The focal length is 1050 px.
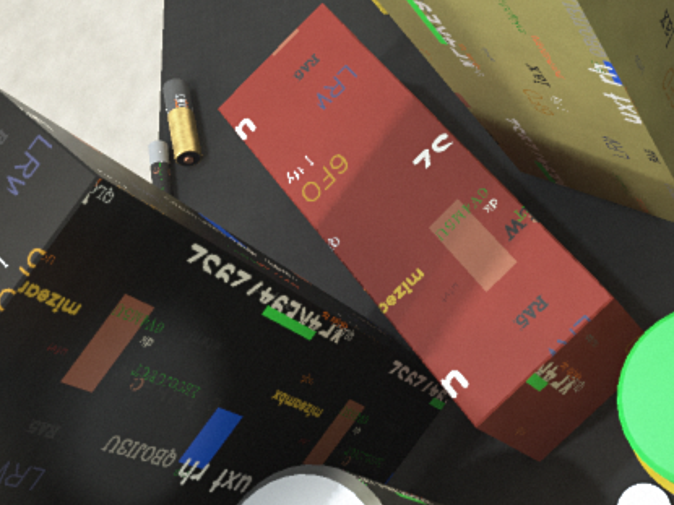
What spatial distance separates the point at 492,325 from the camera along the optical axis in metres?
0.38

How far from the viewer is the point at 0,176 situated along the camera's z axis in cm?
29.5

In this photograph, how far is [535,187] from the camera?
475 mm

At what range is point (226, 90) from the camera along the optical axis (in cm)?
59.4

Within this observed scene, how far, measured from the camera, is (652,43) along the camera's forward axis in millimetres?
333

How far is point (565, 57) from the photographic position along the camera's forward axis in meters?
0.33
